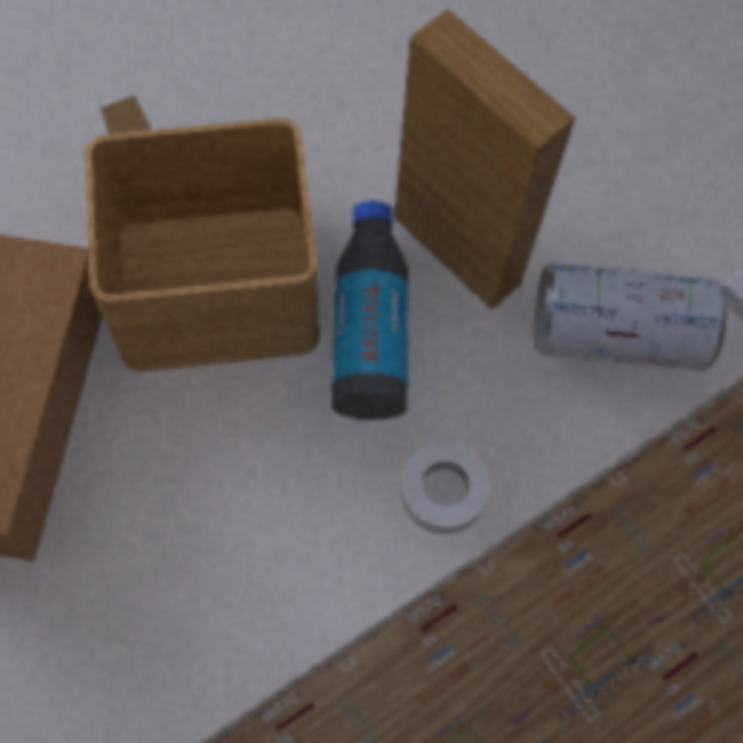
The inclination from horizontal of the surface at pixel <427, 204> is 90 degrees.
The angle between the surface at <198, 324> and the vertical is 0 degrees.
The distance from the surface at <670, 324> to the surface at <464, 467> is 16.8 centimetres.
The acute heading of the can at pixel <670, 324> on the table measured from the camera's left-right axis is 6 degrees.
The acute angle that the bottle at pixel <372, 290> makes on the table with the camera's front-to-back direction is 3 degrees.
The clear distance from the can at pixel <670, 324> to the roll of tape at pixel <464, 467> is 8.6 centimetres.
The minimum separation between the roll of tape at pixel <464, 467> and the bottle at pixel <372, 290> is 2.7 centimetres.
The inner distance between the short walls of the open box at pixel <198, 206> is 13.3 centimetres.
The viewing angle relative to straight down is 22 degrees.
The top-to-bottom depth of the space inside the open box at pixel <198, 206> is 11.2 centimetres.
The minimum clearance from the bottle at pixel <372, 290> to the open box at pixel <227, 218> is 1.0 centimetres.
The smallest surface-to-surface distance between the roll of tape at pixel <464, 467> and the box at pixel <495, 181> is 11.3 centimetres.
